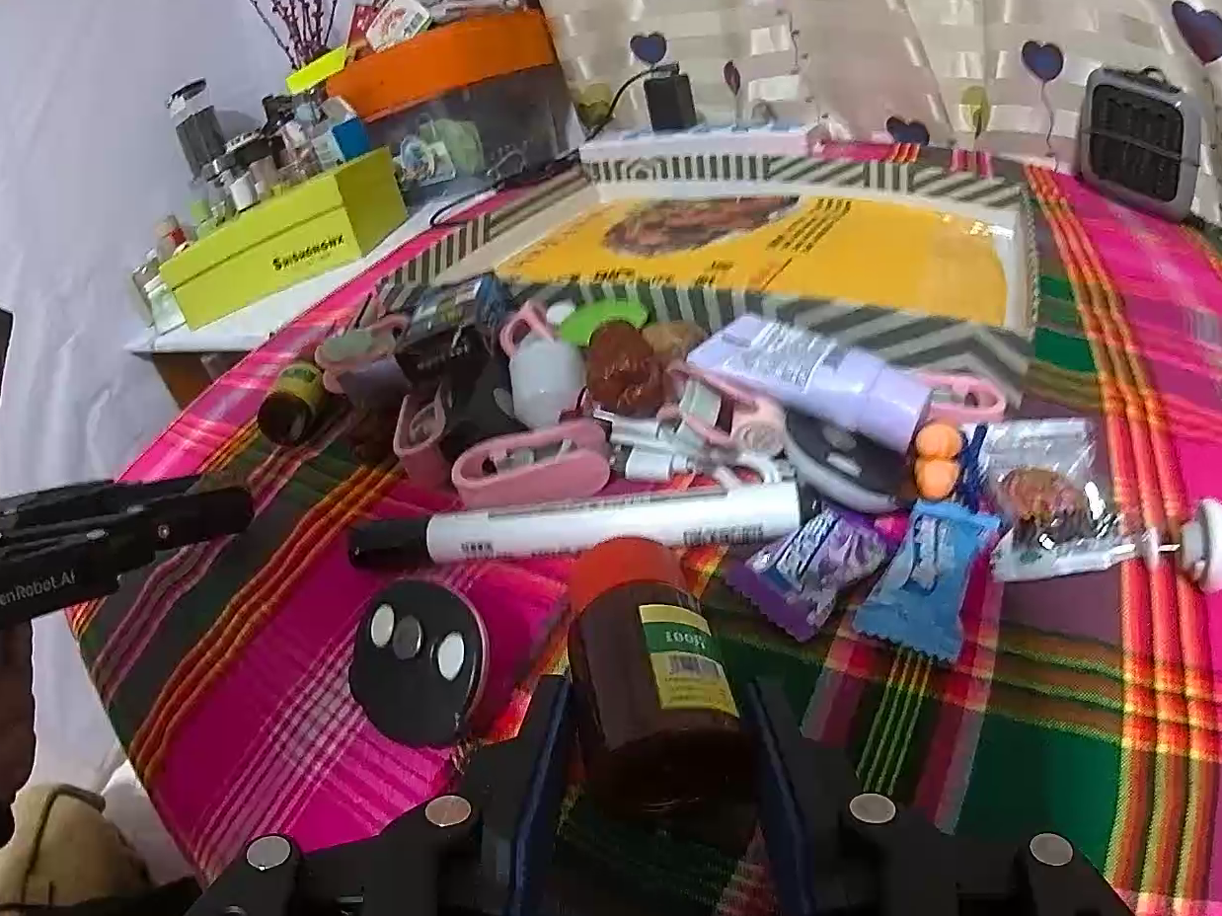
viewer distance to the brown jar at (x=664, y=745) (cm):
9.5
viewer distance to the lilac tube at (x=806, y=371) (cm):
16.0
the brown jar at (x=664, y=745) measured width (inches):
1.1
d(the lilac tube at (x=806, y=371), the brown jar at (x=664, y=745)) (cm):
11.1
